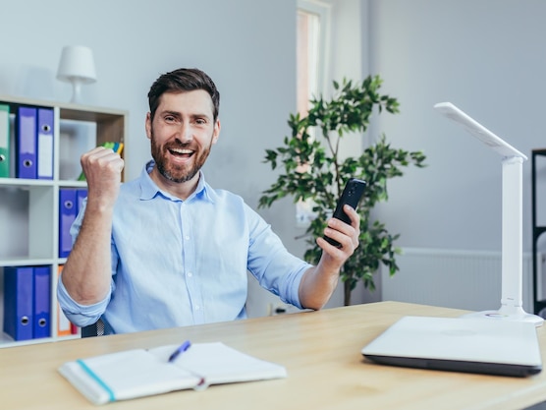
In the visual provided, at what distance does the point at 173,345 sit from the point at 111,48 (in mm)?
2329

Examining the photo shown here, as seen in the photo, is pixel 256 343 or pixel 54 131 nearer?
pixel 256 343

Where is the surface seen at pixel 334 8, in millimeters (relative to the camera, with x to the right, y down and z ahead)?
(450, -1440, 4570)

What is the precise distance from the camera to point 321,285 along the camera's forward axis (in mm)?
1424

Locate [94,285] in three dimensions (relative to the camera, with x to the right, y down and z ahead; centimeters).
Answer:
(-35, 16, 124)

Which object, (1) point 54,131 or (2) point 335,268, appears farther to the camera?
(1) point 54,131

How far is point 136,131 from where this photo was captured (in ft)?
10.2

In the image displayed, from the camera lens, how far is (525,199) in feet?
12.2

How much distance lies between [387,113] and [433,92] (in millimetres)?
394

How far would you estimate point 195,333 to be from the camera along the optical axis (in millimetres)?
1118

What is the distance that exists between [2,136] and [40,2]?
29.1 inches

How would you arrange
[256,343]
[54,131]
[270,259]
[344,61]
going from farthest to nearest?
[344,61]
[54,131]
[270,259]
[256,343]

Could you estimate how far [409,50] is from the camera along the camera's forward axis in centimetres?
428

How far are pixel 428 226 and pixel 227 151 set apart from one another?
1528mm

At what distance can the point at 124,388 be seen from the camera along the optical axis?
0.72 m

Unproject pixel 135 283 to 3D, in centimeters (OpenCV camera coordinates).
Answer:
(-32, 18, 145)

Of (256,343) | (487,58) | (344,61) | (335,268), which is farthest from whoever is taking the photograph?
(344,61)

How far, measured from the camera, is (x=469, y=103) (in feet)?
12.9

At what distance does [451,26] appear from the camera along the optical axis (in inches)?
160

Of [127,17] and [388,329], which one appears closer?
[388,329]

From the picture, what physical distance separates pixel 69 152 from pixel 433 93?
243 centimetres

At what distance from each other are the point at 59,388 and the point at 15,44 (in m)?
2.29

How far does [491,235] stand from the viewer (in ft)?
12.5
